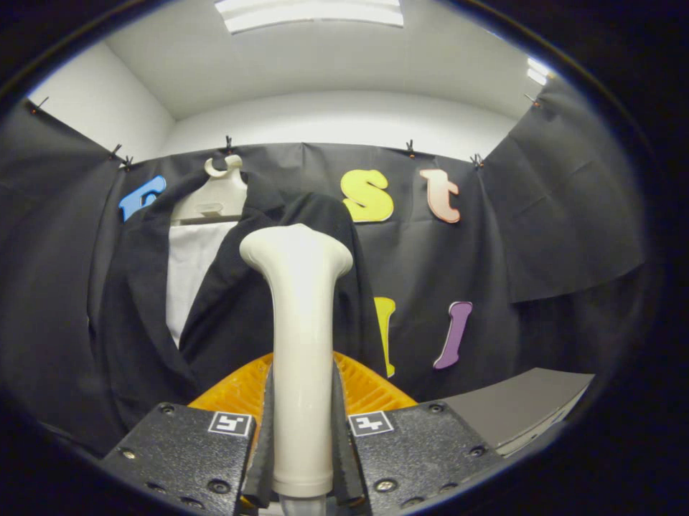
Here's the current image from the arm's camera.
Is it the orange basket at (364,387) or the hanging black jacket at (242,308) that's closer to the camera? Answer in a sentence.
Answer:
The orange basket is closer.
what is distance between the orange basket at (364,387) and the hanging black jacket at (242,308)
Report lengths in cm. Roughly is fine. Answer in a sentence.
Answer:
It comes to 18 centimetres.
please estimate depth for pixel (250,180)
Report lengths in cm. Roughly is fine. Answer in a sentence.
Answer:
Pixel (250,180) sits about 30 centimetres away.
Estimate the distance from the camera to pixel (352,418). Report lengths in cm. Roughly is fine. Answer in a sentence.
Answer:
I'd estimate 6 centimetres.
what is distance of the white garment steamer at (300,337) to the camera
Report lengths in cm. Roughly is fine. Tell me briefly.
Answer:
Estimated at 11 centimetres.
